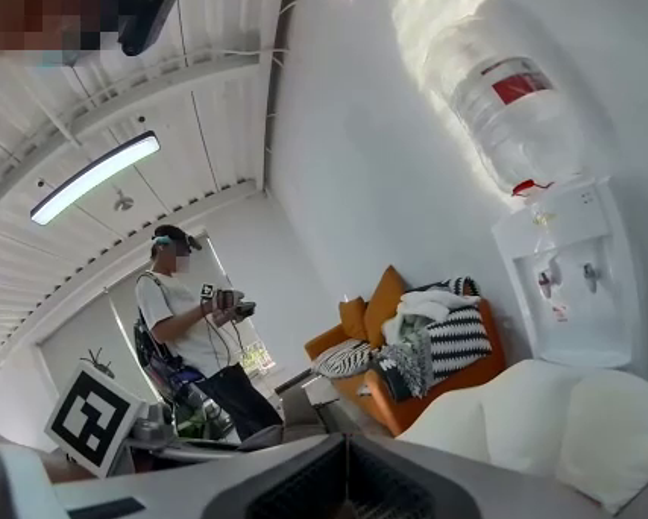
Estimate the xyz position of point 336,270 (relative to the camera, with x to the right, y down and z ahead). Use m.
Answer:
(0.126, 0.117, 2.430)

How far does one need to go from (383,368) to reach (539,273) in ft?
1.817

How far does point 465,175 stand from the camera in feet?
2.702

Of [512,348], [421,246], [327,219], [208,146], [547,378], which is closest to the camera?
[547,378]

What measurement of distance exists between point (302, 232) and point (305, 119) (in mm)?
1366

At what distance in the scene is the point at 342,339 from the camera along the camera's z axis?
7.247ft

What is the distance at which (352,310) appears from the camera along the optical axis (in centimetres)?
189.3

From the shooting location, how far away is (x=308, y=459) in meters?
0.064

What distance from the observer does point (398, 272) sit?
1464mm

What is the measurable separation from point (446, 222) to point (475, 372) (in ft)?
2.214

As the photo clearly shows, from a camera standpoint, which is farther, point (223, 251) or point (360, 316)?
point (223, 251)

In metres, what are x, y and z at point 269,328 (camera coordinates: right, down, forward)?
(-0.731, 0.879, 2.897)

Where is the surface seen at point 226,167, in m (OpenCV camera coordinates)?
(-1.218, -1.188, 2.882)

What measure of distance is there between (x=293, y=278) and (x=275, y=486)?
308.8cm

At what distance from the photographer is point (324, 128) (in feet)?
5.295

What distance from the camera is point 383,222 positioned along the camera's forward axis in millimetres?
1429

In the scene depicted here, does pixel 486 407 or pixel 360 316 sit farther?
pixel 360 316

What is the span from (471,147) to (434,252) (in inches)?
21.01

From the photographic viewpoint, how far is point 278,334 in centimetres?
288.8

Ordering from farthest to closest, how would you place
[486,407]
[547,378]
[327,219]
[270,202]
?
[270,202]
[327,219]
[486,407]
[547,378]

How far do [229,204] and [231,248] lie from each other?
2.101 feet

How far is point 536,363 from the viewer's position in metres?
0.356
